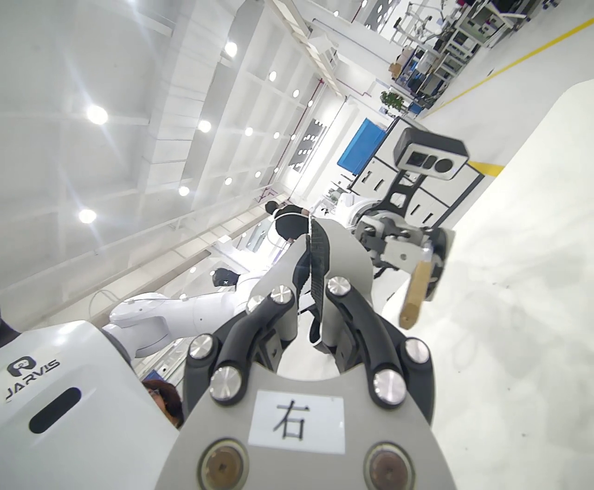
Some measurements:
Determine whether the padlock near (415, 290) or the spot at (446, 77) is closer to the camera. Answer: The padlock near (415, 290)
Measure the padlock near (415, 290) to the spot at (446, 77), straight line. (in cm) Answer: Approximately 666.3 centimetres
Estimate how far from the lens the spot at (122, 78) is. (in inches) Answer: Approximately 96.4 inches
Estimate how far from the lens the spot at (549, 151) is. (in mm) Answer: Approximately 331 millimetres
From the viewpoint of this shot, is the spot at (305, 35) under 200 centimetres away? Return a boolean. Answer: False
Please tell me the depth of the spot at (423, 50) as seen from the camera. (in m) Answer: Approximately 4.565 metres
